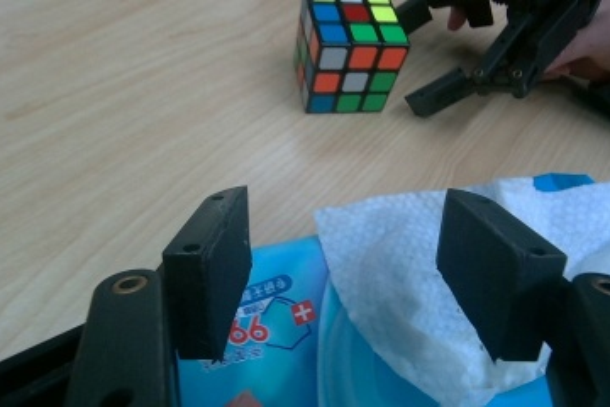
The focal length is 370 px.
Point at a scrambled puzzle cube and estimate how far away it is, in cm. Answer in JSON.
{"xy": [353, 43], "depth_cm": 20.6}
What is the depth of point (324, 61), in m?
0.213
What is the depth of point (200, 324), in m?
0.074
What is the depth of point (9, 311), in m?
0.165
